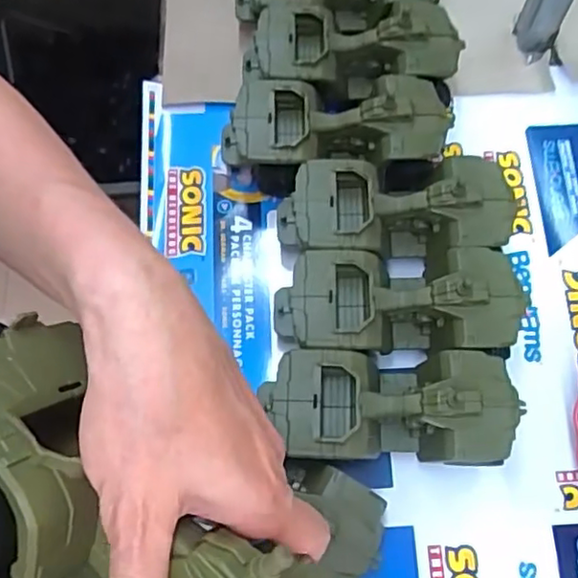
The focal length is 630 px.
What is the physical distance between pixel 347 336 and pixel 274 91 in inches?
8.65

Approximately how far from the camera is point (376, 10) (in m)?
0.60

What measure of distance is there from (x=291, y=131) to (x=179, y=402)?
39.3cm

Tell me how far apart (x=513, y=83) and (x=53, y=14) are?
0.94 m

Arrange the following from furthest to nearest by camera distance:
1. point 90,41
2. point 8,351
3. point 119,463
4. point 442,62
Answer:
point 90,41 > point 442,62 > point 8,351 > point 119,463

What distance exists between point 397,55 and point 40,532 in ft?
1.58

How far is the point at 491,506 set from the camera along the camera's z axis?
0.48 metres

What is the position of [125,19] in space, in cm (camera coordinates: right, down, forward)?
(-29.8, -49.2, 117.9)

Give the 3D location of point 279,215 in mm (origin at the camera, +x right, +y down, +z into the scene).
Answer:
(-7, -61, 530)

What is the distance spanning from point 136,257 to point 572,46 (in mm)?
562

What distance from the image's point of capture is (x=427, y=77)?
0.54m

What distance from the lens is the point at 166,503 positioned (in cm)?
20.5

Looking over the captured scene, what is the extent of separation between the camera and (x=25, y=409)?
219 mm

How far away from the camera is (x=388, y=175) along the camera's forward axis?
54.3cm

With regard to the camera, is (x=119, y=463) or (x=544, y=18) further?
(x=544, y=18)

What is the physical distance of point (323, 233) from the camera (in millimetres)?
491

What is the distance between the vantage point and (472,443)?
0.44m

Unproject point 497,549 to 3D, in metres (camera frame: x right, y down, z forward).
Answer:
(0.159, 0.199, 0.468)

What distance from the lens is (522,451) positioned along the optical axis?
0.49 meters

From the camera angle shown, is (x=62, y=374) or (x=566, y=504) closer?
(x=62, y=374)

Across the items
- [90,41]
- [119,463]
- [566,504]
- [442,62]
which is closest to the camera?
[119,463]

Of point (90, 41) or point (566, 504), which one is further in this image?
point (90, 41)

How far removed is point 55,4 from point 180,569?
4.012 ft
